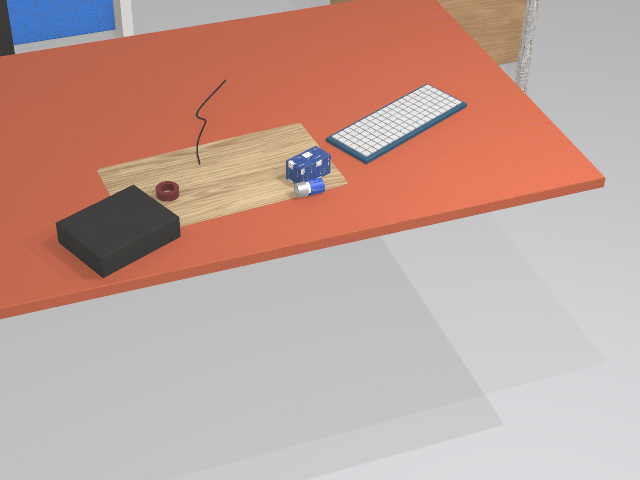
1. Could a parallel gripper set to 0.3 ft close around the box at column 118, row 230?
Nope
2. Taking depth into account, what's the distance between the keyboard at column 395, row 123 and the box at column 118, row 230?
2.5 ft
